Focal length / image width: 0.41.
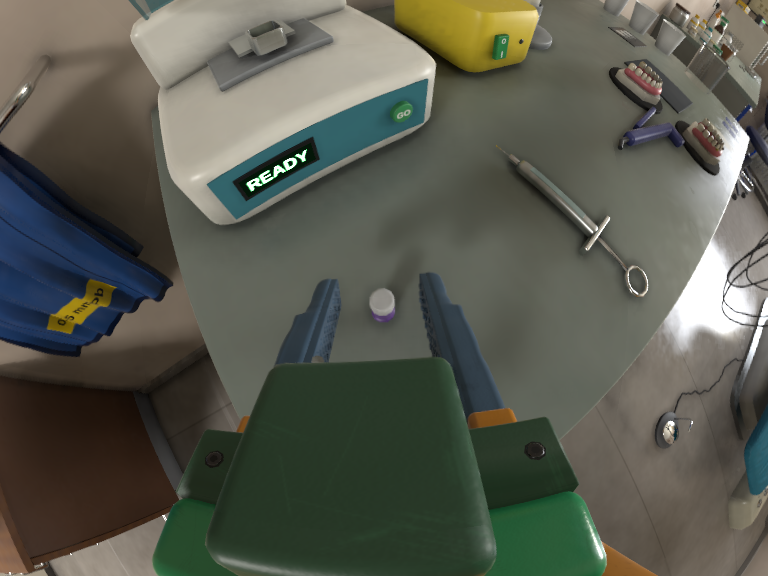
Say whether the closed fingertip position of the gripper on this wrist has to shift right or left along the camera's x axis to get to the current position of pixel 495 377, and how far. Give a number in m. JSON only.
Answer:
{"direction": "right", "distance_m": 0.077}

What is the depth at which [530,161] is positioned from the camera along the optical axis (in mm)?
245

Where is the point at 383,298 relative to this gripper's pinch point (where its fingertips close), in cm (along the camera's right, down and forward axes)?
(0.2, 0.5, 1.1)

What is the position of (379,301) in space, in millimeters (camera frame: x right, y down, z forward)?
(-3, 8, 179)

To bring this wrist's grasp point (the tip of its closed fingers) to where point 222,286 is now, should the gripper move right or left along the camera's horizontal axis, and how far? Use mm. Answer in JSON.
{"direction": "left", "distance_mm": 121}

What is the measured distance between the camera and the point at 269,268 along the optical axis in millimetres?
220

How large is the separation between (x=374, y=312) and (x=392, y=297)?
1.5 cm

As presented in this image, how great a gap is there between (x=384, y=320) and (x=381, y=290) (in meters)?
0.029

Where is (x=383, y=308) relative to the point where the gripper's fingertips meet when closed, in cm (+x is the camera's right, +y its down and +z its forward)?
(0.2, 1.1, 0.9)

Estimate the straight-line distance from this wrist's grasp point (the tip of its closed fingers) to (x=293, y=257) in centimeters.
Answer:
8.7

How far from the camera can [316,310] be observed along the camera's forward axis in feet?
0.435

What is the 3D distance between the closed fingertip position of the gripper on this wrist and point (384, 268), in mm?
51

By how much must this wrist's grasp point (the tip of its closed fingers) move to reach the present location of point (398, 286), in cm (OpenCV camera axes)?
(1.2, -0.2, 4.5)

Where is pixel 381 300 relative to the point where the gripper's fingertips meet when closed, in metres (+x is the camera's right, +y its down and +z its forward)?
(0.001, 0.006, 0.011)

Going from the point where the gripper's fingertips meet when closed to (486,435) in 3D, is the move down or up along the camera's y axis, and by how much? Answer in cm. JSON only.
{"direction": "down", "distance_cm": 3.0}

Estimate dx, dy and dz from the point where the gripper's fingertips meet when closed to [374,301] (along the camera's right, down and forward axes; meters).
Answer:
(-0.003, 0.007, 0.011)

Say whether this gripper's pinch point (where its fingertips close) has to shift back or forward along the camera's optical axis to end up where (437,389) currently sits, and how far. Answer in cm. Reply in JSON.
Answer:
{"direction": "back", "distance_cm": 12.6}

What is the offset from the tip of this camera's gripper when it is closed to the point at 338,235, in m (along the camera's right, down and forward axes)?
(-0.031, -0.040, 0.057)

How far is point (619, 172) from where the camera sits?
0.244 meters
